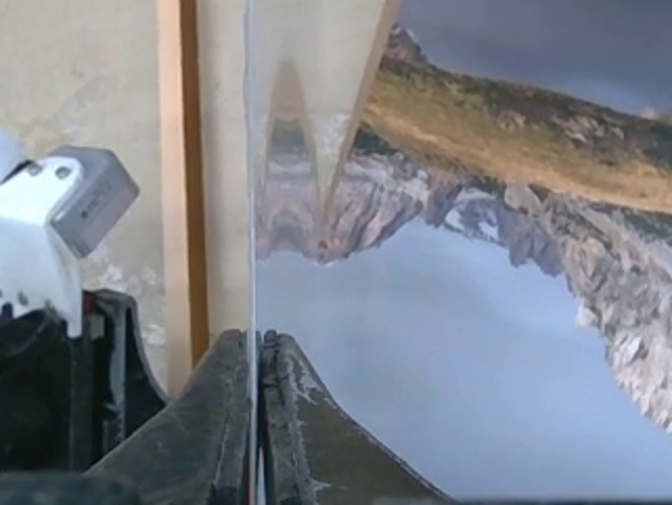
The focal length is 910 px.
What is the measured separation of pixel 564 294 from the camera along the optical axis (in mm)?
425

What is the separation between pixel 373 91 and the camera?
47.2 centimetres

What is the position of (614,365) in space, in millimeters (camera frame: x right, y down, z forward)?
(121, 49, 413)

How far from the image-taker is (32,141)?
1.799 ft

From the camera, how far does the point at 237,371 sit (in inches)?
4.75

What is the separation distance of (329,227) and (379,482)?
0.39m

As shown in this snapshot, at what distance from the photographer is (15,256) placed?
0.36m

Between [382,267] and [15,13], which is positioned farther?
[15,13]

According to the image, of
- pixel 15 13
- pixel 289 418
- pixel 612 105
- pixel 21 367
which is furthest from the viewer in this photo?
pixel 15 13

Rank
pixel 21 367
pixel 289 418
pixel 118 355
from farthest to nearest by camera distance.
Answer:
1. pixel 118 355
2. pixel 21 367
3. pixel 289 418

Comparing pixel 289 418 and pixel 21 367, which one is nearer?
pixel 289 418

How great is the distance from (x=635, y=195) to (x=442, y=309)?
0.10m

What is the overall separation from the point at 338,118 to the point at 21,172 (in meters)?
0.17

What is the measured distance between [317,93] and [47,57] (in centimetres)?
18.8

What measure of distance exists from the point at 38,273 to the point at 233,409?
0.28 meters

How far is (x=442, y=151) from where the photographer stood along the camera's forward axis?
454 mm

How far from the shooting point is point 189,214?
493 millimetres

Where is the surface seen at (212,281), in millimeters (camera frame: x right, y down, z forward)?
(-68, 15, 492)

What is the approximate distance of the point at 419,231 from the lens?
452mm

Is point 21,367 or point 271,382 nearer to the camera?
point 271,382

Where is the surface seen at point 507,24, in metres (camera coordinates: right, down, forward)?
(0.084, -0.113, 0.451)

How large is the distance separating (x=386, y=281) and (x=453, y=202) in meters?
0.05

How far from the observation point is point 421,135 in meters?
0.46
